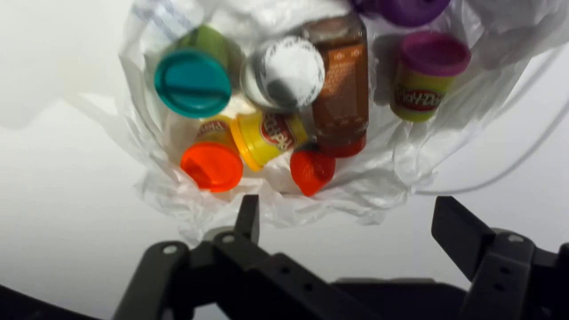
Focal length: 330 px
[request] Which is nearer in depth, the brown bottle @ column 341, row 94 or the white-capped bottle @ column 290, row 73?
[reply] white-capped bottle
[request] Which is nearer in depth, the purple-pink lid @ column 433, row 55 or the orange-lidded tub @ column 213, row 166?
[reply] purple-pink lid
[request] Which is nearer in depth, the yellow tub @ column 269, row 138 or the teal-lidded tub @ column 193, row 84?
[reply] teal-lidded tub
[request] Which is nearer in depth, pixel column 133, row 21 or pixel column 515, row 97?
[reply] pixel column 133, row 21
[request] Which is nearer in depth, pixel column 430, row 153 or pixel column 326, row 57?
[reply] pixel column 326, row 57
